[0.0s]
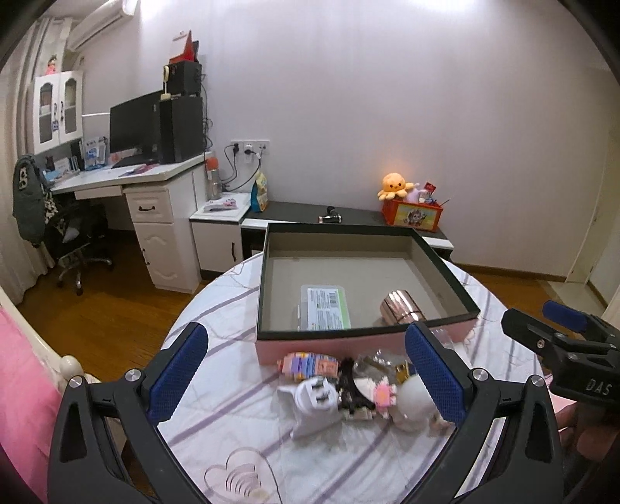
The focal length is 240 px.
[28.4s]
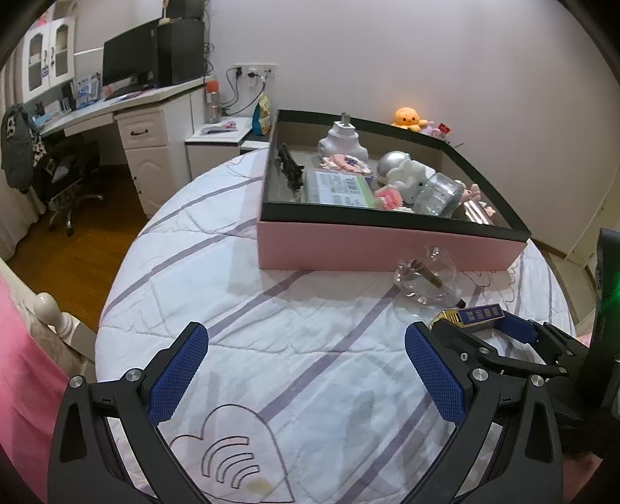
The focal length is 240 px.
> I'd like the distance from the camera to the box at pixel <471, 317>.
0.142 m
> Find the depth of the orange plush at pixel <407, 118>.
1.002 m
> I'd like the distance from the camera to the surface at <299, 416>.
0.108 m
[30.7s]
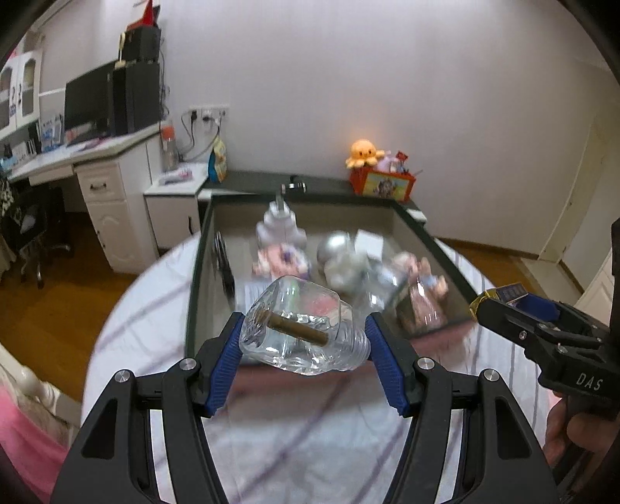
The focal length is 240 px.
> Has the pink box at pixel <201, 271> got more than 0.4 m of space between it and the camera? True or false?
false
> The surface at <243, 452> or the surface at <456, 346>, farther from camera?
the surface at <456, 346>
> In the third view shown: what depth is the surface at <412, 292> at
0.223 m
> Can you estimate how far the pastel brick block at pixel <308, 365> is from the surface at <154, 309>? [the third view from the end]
1.314 m
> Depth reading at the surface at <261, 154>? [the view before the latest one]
0.307 m
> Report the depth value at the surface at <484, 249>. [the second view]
0.178 m
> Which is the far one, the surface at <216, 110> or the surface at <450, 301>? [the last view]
the surface at <216, 110>
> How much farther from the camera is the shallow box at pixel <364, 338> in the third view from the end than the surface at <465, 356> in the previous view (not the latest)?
0.128 m
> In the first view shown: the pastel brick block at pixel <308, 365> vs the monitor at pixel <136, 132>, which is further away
the monitor
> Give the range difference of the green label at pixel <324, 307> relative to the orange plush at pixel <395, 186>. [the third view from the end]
-0.936 m
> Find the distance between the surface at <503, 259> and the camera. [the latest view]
1.783 m
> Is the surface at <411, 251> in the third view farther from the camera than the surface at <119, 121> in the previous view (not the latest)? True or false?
false
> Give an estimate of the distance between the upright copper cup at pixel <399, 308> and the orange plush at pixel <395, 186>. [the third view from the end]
1.111 m
